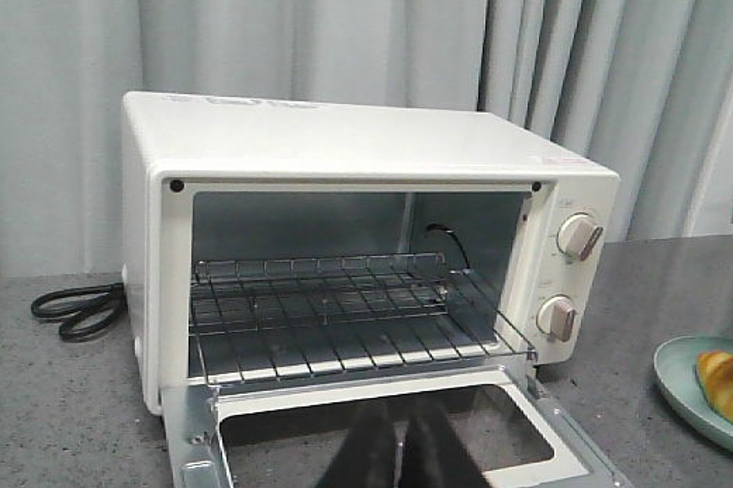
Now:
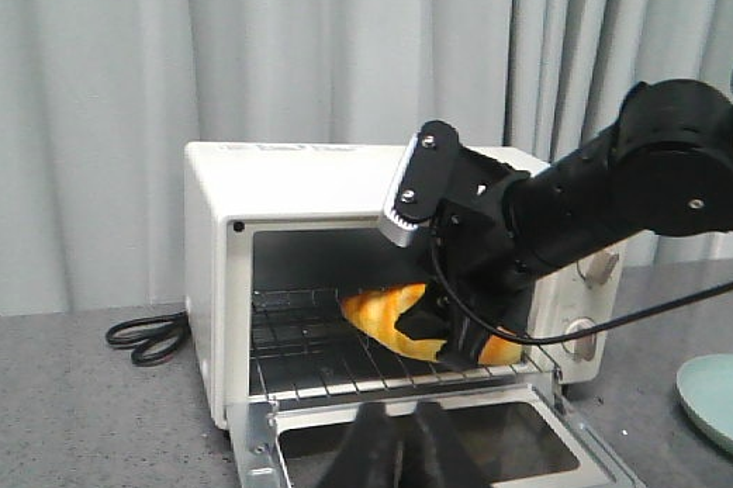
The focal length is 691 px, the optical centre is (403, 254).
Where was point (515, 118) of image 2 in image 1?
[488, 81]
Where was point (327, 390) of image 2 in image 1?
[276, 371]
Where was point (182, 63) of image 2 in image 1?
[118, 3]
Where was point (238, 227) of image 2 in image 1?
[176, 185]
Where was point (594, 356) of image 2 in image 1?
[570, 336]
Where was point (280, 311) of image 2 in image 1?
[227, 283]
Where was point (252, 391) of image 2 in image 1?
[191, 372]
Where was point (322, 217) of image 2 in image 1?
[272, 175]
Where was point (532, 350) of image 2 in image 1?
[504, 329]
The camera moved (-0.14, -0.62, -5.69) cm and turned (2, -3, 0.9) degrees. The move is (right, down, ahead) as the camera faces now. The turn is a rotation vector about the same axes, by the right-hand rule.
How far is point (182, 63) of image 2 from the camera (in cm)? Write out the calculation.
Same point in image 1: (118, 3)
Lens distortion: small
Corrected for the turn = (118, 3) rotated by (-2, 3, -0.9) degrees = (159, 39)
Parallax in y = 39 - 63 = -24 px
Pixels from centre = 39 - 254 = -215 px
Depth = (focal length × move down - pixels from centre × move ahead) / parallax = (691 × (-0.62) - (-215) × (-5.69)) / (-24) = (-428.42 - 1223.35) / (-24) = -1651.77 / (-24) = 68.8 cm
